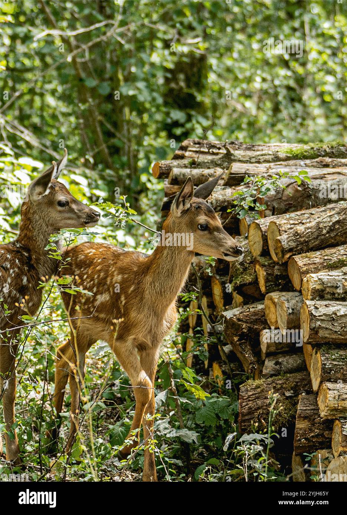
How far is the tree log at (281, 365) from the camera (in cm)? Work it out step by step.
Endpoints: (262, 368), (304, 360)
Real size ≈ 36.9 cm
Size in the image = √((304 − 262)² + (368 − 360)²) = 43 px
Focal length ≈ 590 px
Distance from the camera = focal length × real size ÷ size in the image = 590 × 36.9 ÷ 43 = 506.3 cm
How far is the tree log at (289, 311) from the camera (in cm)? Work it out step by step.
Endpoints: (290, 292), (290, 329)
Real size ≈ 31.0 cm
Size in the image = 329 − 292 = 37 px
Distance from the camera = focal length × real size ÷ size in the image = 590 × 31.0 ÷ 37 = 494.3 cm
